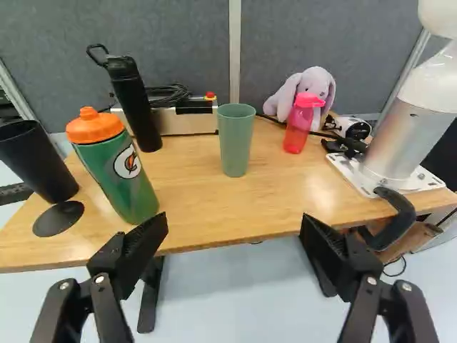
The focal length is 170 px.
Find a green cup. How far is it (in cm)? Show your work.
Position in the image: (232, 143)
Edges: (228, 175), (237, 104)
Span in pixels = sqrt((237 - 228)**2 + (175 - 104)**2) = 72 px
Physical span ~ 18.2 cm
Depth = focal length * physical span / span in pixels = 170 * 18.2 / 72 = 43.0 cm
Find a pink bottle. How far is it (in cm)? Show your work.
Position in the image: (300, 116)
Edges: (289, 117), (310, 127)
Span in pixels = sqrt((310 - 289)**2 + (127 - 117)**2) = 23 px
Physical span ~ 6.9 cm
Depth = focal length * physical span / span in pixels = 170 * 6.9 / 23 = 51.0 cm
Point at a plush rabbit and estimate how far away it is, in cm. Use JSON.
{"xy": [315, 80], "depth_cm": 55.2}
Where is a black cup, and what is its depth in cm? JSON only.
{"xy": [46, 173], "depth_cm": 34.0}
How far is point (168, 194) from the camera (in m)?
0.417
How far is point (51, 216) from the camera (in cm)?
35.6
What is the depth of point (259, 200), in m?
0.406
